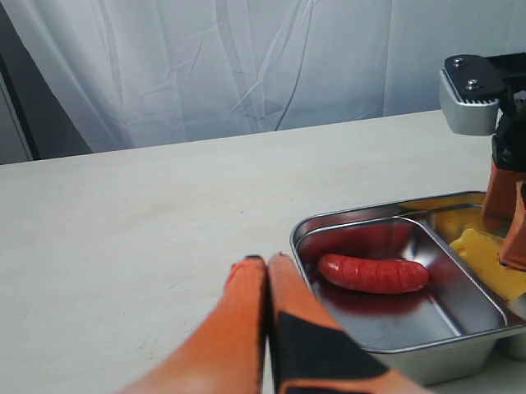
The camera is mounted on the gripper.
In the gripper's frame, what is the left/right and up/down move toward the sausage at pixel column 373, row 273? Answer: To center the sausage at pixel column 373, row 273 on the tool axis, the gripper moves 95 mm to the right and 128 mm down.
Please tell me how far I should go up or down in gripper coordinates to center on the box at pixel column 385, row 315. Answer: The gripper's vertical error to the box at pixel column 385, row 315, expressed in its own frame, is 156 mm down.
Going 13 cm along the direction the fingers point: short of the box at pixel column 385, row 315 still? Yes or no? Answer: yes
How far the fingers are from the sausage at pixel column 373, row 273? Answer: Straight-line range from the fingertips to the sausage at pixel column 373, row 273: 254 mm.
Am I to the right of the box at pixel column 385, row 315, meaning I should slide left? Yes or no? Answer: no
